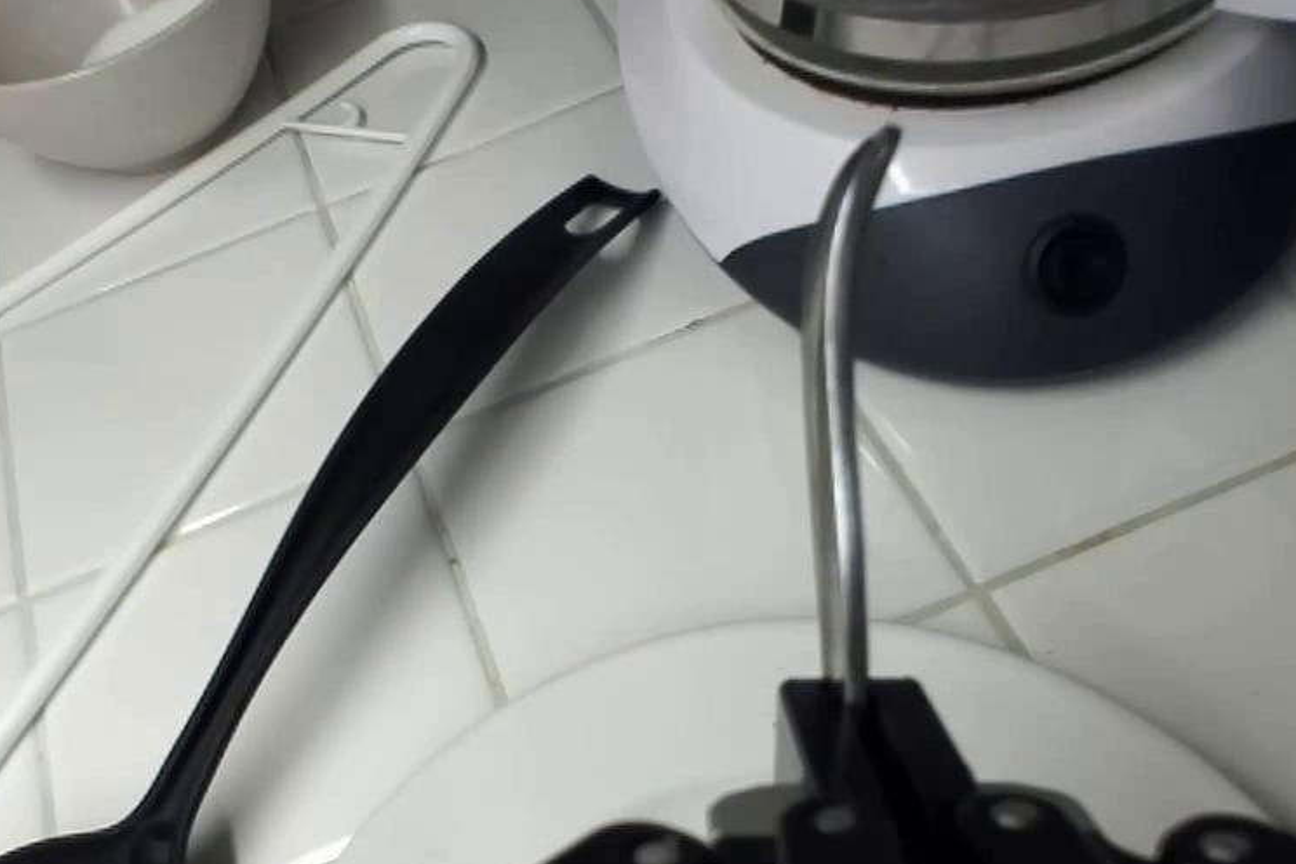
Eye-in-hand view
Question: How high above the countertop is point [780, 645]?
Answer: 20mm.

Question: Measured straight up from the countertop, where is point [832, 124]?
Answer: 52mm.

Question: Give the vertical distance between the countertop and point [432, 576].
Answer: 0mm.

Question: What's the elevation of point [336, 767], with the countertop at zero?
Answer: 0mm.

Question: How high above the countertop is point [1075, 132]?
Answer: 51mm.

